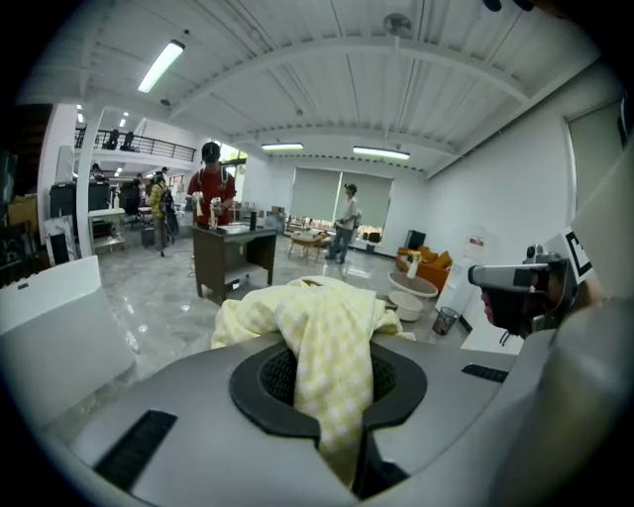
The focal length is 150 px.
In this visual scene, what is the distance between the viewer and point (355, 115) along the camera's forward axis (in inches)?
80.56

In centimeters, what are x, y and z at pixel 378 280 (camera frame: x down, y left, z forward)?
(51.9, -105.9, 265.7)

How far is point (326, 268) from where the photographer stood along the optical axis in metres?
2.78

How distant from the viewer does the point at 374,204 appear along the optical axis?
4.43 m

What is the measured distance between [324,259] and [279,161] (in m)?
3.94

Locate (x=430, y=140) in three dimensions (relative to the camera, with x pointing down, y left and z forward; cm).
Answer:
(-211.8, -203.4, 204.0)

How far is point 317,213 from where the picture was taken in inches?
194.46

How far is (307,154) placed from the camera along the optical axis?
171.60 inches

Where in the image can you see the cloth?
(318, 326)

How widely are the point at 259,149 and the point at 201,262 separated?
15.118 feet

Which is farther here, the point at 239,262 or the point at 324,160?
the point at 324,160

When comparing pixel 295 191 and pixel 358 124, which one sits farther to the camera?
pixel 295 191

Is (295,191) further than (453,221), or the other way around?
(295,191)

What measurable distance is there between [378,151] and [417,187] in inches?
83.63

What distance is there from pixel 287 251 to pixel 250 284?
1.69 metres

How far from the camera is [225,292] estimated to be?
1.14 metres

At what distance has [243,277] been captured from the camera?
1.87 metres

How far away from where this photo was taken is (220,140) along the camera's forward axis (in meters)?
2.92
